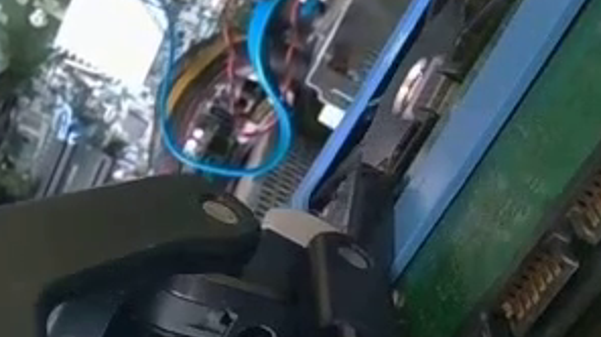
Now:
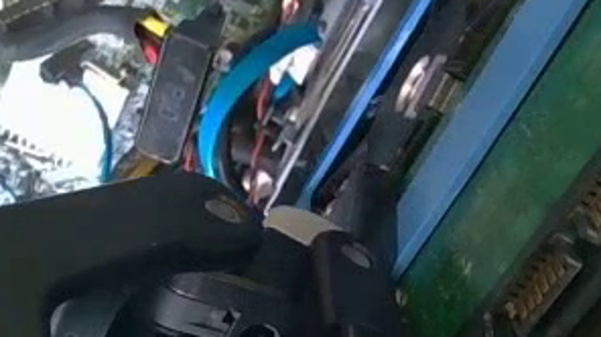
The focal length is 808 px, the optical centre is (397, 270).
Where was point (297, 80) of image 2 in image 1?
out of view
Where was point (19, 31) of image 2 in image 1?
out of view
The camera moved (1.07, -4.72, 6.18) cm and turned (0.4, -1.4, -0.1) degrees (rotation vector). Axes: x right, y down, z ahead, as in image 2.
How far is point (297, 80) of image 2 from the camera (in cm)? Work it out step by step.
Match in image 1: out of view, so can't triangulate
Estimated depth ~ 27.9 cm
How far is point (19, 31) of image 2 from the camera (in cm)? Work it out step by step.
Match in image 1: out of view, so can't triangulate
Estimated depth ~ 17.1 cm
